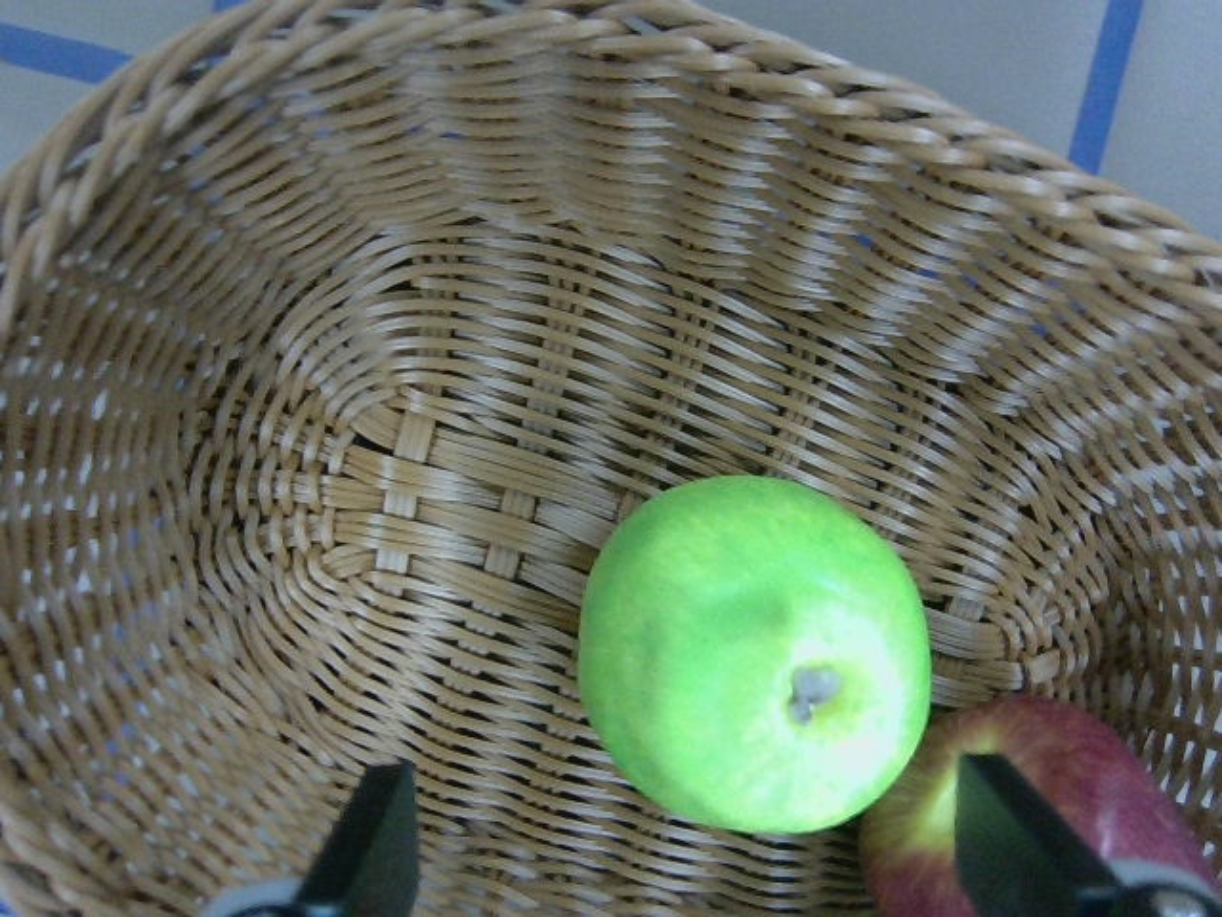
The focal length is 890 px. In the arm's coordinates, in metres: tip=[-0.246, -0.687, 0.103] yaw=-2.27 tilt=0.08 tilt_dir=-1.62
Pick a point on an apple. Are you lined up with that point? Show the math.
Apple: at (753, 640)
Where the gripper would land: (663, 727)
Gap right in the picture ≈ 0.018 m
Gap up in the picture ≈ 0.019 m
Picture right, in the arm's axes = (cos(yaw), sin(yaw)) = (cos(-2.27), sin(-2.27)) = (-0.644, -0.765)
Picture up, in the arm's axes = (-sin(yaw), cos(yaw)) = (0.765, -0.644)
Move = gap right * picture right + gap up * picture up = 0.018 * (-0.644, -0.765) + 0.019 * (0.765, -0.644) = (0.003, -0.026) m
Goal = tip + move = (-0.246, -0.687) + (0.003, -0.026) = (-0.243, -0.713) m
Distance to move = sqrt(0.003^2 + (-0.026)^2) = 0.026 m
Lined up (within 0.02 m)? 0.026 >= 0.02, so no
